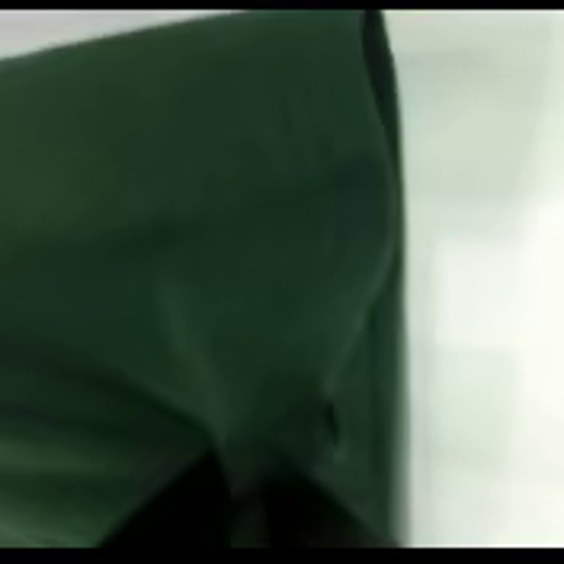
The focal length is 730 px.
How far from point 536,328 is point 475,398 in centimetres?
2.8

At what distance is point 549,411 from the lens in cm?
20.1

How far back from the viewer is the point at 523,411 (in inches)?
8.02

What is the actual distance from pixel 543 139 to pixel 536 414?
7.5 centimetres

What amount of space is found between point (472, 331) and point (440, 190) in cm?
4.0

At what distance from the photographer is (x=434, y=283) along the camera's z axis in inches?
7.83

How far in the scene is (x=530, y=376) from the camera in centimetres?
19.9

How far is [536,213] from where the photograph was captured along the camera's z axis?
181 millimetres

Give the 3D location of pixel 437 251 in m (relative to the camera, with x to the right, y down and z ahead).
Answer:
(0.040, -0.008, 0.195)

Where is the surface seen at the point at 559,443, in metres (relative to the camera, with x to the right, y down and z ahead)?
(0.075, 0.044, 0.204)

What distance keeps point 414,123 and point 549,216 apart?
1.53 inches

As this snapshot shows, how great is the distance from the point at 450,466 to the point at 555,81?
0.11 metres

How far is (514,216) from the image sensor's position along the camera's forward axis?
18.3 cm

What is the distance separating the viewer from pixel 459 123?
0.18 metres

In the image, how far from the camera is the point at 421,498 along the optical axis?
23.2 centimetres

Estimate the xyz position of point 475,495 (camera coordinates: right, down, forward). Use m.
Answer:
(0.058, 0.064, 0.221)

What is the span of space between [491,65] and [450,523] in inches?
5.42

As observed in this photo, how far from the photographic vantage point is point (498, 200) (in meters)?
0.18
